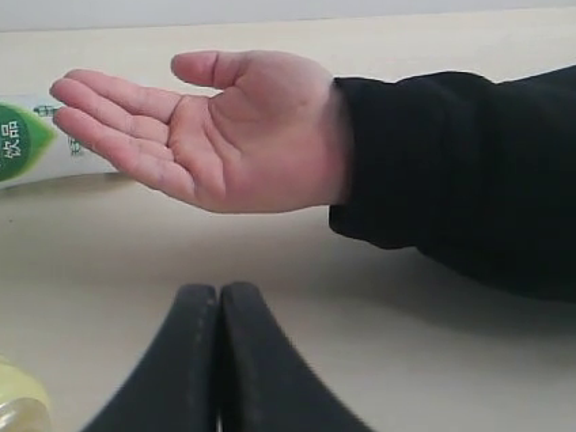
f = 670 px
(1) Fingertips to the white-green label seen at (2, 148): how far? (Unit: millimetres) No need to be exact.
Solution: 326 millimetres
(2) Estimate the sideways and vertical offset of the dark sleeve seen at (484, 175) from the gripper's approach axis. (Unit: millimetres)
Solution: 119 millimetres to the right, 40 millimetres down
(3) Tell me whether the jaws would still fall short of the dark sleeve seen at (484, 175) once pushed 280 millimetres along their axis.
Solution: no
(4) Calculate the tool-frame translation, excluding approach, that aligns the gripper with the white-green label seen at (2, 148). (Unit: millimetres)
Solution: 127 millimetres to the left, 73 millimetres down
